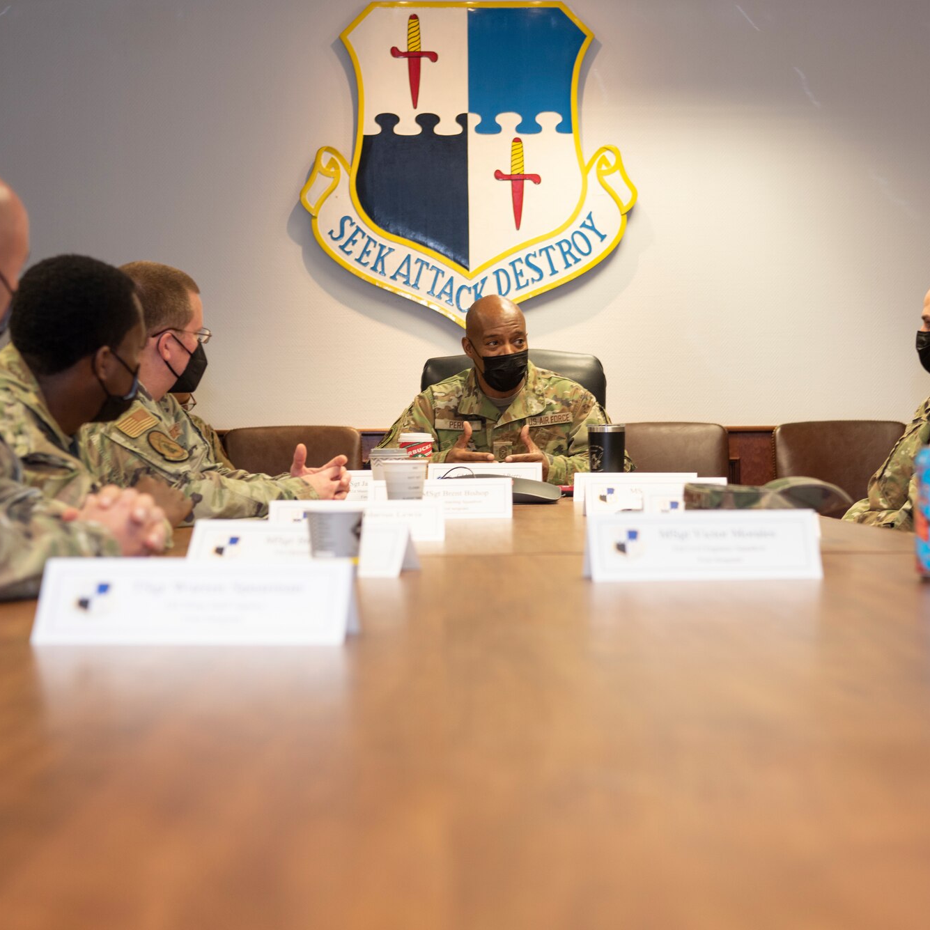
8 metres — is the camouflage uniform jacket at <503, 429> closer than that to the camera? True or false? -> true
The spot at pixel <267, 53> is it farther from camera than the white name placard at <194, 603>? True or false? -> true
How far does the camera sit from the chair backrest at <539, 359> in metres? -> 3.92 metres
